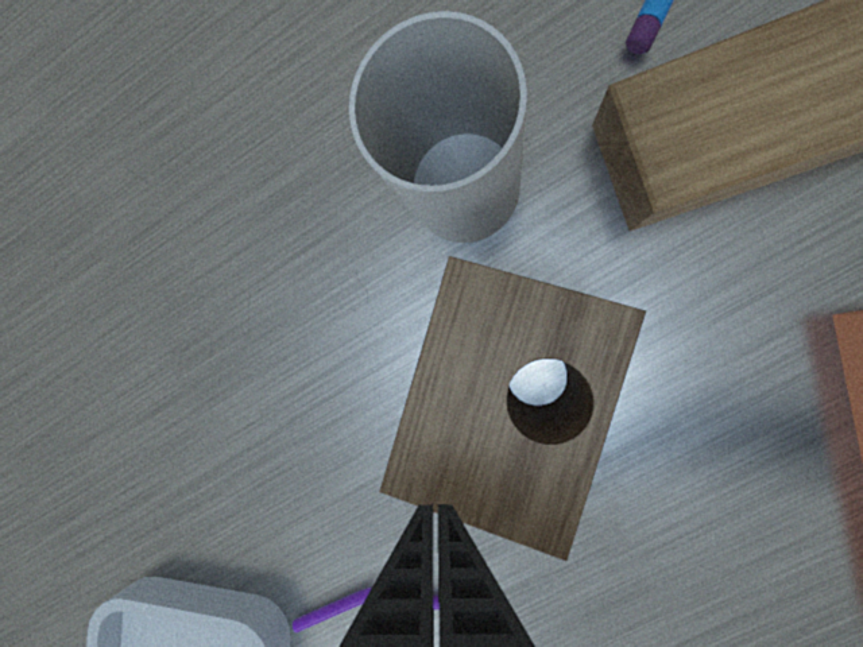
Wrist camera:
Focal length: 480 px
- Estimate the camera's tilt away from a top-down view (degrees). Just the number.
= 10
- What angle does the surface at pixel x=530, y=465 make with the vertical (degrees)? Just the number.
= 90
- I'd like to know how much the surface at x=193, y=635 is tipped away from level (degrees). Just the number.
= 0
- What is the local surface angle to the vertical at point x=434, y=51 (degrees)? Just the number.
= 0
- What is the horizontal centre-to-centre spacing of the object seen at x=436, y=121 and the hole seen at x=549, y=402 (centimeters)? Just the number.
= 9
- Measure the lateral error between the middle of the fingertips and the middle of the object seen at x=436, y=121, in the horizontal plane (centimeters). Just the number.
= 11
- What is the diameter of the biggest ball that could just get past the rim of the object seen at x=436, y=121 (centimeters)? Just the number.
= 5
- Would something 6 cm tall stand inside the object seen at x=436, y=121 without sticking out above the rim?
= Yes
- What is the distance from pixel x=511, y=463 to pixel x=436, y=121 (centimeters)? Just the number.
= 13
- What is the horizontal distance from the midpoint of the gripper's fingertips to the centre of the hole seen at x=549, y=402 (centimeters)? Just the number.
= 4
